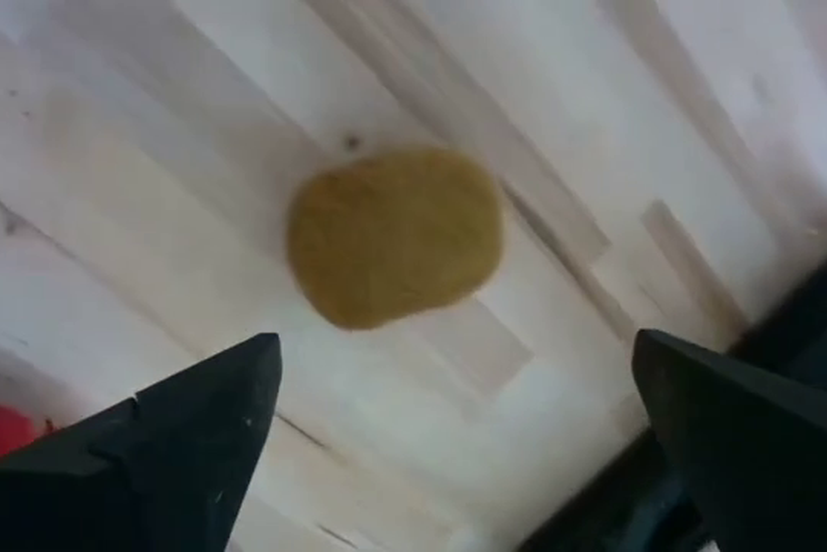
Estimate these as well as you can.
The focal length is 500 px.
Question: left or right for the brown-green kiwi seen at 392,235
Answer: left

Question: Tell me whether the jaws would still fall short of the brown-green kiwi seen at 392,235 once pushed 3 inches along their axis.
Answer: No.

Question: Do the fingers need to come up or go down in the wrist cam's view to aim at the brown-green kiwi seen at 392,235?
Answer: up

